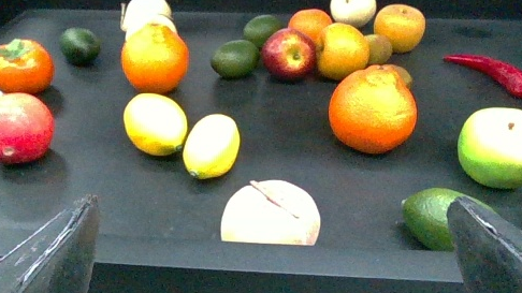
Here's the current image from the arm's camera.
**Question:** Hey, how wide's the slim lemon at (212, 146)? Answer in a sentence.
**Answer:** The slim lemon at (212, 146) has a width of 6.0 cm.

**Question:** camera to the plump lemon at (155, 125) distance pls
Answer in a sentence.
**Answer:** In camera coordinates, the plump lemon at (155, 125) has a depth of 48.2 cm.

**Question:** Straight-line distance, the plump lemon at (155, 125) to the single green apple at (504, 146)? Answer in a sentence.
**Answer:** The straight-line distance between the plump lemon at (155, 125) and the single green apple is 36.2 cm.

